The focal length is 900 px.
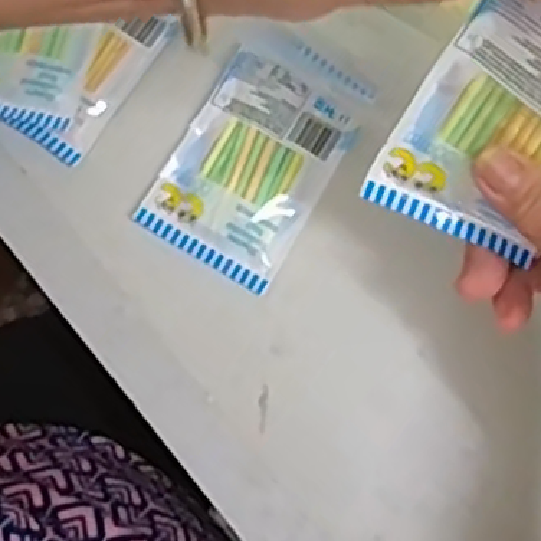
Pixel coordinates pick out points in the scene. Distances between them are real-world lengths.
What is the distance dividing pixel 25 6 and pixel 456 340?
0.226m

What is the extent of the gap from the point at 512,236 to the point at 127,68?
0.623 ft

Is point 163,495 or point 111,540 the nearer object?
point 111,540

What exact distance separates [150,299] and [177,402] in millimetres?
43

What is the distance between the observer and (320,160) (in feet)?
1.286

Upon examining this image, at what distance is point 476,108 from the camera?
11.55 inches

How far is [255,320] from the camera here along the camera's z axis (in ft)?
1.259

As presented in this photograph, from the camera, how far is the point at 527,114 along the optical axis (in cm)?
28.9

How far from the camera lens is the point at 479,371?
385 millimetres

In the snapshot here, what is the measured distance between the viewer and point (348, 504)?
373mm

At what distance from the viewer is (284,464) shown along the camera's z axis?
0.378 m

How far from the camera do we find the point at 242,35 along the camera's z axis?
1.298 ft

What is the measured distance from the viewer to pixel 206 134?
0.396m

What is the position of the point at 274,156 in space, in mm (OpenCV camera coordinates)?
(2, -50, 391)

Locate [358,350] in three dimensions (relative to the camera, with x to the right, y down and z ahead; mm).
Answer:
(37, 32, 382)

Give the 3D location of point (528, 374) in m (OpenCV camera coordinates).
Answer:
(0.107, 0.042, 0.381)

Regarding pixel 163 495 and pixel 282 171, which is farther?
pixel 163 495

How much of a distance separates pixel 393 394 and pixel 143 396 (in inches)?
4.05

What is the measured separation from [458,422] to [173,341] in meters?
0.121

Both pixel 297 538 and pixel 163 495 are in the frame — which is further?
pixel 163 495

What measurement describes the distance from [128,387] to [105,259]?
54 millimetres
